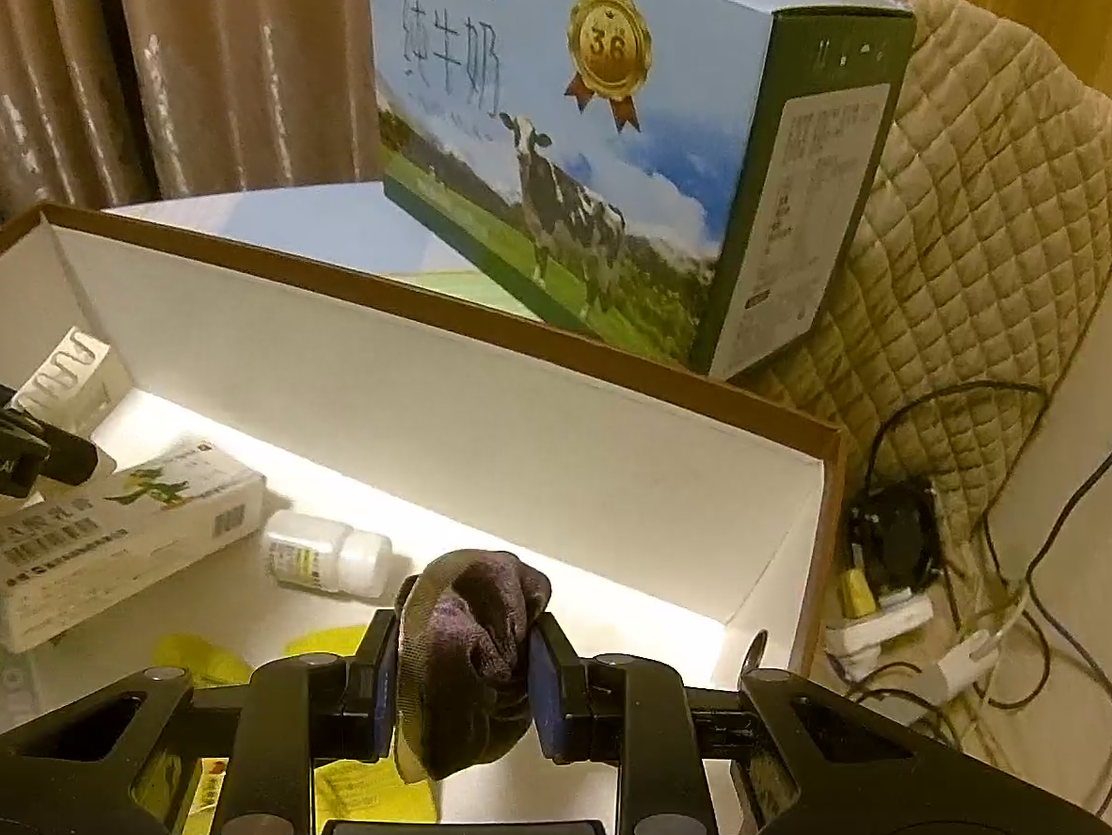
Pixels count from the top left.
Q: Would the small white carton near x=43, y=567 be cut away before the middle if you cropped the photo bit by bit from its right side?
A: no
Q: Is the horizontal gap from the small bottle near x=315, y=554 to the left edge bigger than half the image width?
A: no
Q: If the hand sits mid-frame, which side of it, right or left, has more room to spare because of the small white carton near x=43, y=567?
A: right
